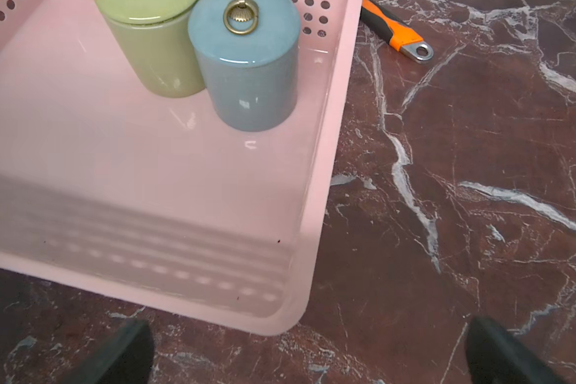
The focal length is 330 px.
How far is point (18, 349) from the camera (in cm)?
21.6
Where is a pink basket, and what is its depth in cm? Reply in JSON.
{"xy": [21, 162], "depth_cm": 27.1}
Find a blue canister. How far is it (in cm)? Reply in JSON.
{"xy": [245, 18], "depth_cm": 22.7}
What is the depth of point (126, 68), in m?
0.319
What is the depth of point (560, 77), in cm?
35.1
